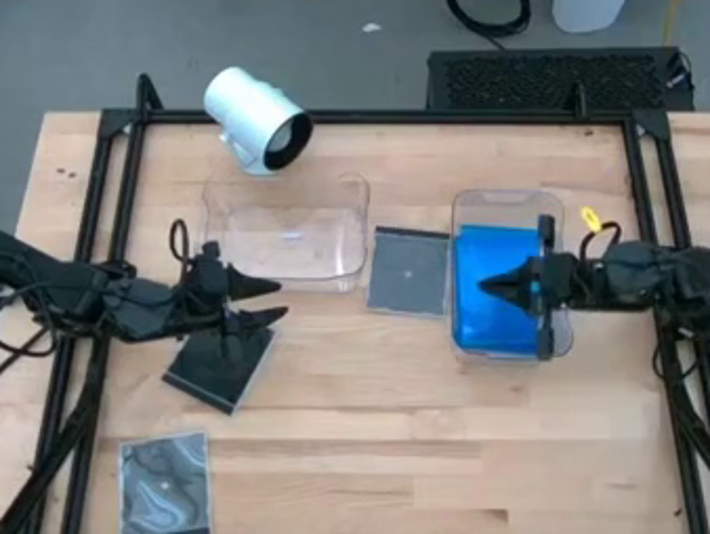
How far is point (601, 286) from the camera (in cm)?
80.5
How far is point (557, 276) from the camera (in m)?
0.765
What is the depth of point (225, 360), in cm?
79.2
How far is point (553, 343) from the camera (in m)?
0.791
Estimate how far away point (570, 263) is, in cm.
76.3
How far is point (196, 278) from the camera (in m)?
0.804
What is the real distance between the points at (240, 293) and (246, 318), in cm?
6.9
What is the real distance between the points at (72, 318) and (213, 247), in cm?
18.9
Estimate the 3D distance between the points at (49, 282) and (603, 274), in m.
0.657
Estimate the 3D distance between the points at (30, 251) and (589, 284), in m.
0.658
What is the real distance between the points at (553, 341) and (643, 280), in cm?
13.0
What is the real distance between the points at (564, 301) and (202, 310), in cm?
42.5
